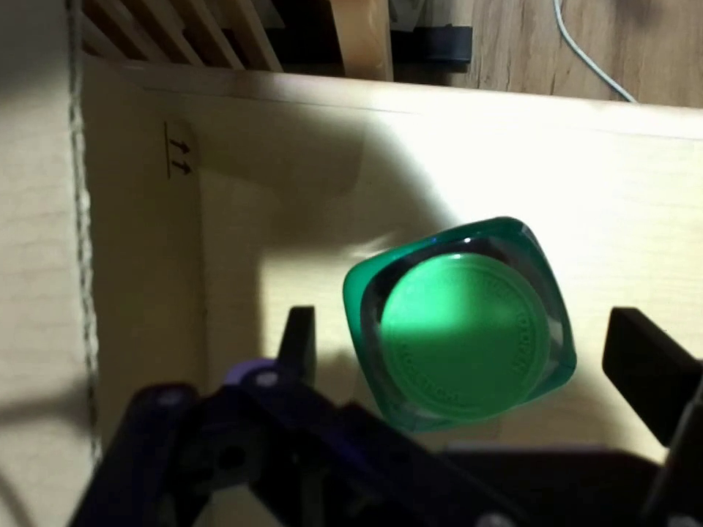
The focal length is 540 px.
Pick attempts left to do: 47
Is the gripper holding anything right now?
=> No, its jaws are open and it doesn't appear to be holding anything.
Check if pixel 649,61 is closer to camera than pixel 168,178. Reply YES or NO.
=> NO
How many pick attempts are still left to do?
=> There are 47 pick attempts left to do.
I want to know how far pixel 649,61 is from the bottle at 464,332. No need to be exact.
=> Roughly 1205 mm
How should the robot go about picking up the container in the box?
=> Close the jaws gently on opposite sides of its body and lift it straight up, keeping it level.
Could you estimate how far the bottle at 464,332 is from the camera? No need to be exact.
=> Roughly 176 mm
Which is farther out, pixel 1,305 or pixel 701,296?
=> Pixel 701,296
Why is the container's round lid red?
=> The lid is green, not red.
